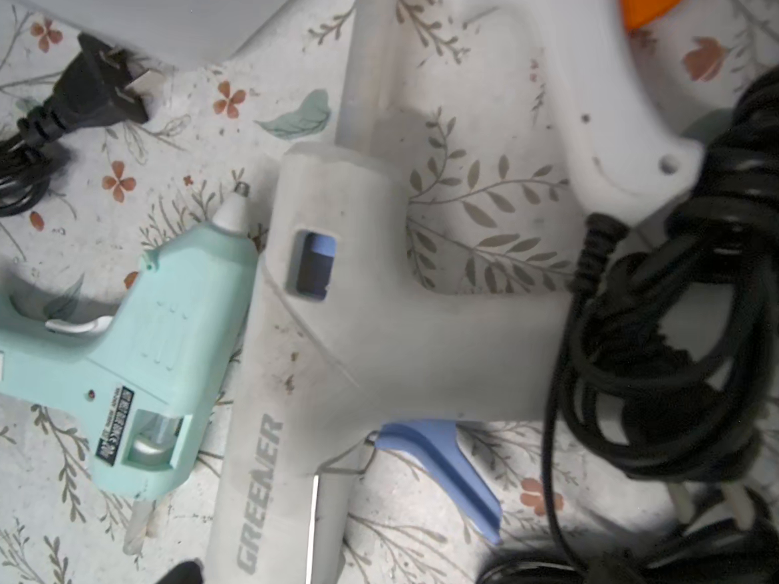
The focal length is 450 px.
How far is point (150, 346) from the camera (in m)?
0.153
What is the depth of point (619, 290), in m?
0.109
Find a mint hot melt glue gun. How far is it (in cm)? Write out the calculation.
Pixel: (132, 370)
Edges: (54, 408), (247, 206)
Span in the image = √((247 - 54)² + (408 - 206)²) = 279 px
Physical span ≈ 10.0 cm
Depth = focal length · physical span / span in the image = 450 · 10.0 / 279 = 16.1 cm
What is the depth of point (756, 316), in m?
0.095
